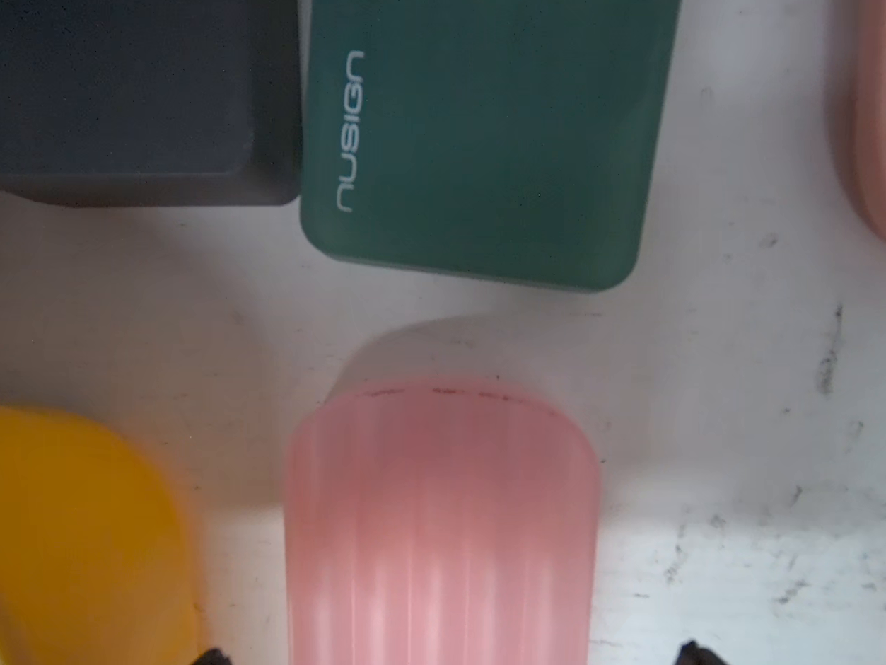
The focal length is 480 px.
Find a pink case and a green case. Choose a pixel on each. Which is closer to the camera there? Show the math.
Pink case: pixel (443, 481), depth ≈ 11.3 cm
Green case: pixel (485, 97), depth ≈ 9.1 cm
Depths: 9.1 < 11.3
Closer: green case
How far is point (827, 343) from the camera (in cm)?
12.0
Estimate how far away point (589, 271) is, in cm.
9.5
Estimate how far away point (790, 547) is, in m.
0.129
